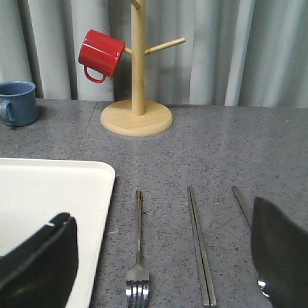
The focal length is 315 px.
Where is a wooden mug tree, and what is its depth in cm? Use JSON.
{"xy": [136, 97], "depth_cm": 63.1}
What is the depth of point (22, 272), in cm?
7.6
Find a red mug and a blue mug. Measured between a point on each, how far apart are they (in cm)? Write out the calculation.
Red mug: pixel (101, 55), depth ~ 57.1 cm
Blue mug: pixel (19, 103), depth ~ 58.9 cm
Difference across the image ~ 17.7 cm
Depth difference = 58.9 - 57.1 = 1.8 cm
Total distance = sqrt(difference across the image**2 + depth difference**2) = sqrt(17.7**2 + 1.8**2) = 17.8 cm
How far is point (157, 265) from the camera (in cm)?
36.0
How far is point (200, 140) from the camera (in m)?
0.595
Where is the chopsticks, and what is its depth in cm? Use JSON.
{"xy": [199, 247], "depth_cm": 38.4}
